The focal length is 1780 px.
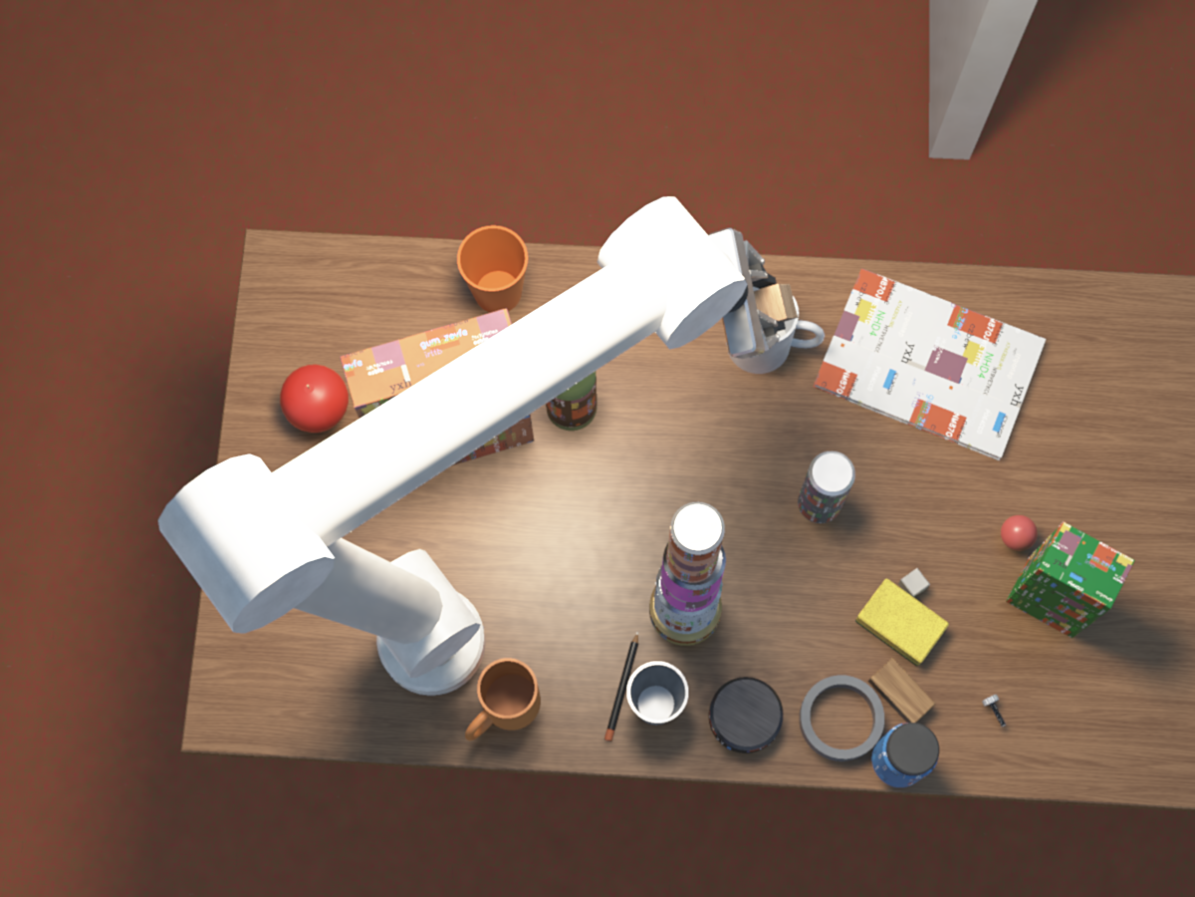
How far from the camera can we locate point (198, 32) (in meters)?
3.221

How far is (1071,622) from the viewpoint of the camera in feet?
6.750

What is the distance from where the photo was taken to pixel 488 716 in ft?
6.587

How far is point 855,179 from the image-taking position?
312.6cm

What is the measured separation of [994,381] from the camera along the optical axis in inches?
86.17

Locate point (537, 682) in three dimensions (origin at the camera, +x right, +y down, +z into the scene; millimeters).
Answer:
(-71, 275, 2099)

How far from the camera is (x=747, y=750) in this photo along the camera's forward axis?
2.046 metres

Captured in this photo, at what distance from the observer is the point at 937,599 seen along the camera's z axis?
2.123 meters

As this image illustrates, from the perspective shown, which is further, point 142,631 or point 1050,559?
point 142,631

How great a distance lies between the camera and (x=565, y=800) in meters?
2.819

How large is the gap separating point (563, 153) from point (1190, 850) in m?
1.556

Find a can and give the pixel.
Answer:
(826, 486)

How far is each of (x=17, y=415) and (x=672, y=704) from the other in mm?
1459

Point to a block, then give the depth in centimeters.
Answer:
(914, 583), 210.4 centimeters

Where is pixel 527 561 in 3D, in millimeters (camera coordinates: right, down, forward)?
(-84, 136, 2141)

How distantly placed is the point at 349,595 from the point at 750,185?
172.5 centimetres

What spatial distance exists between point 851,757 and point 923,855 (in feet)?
2.705

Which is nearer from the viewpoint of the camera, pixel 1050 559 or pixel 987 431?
pixel 1050 559

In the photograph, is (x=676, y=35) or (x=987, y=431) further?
(x=676, y=35)
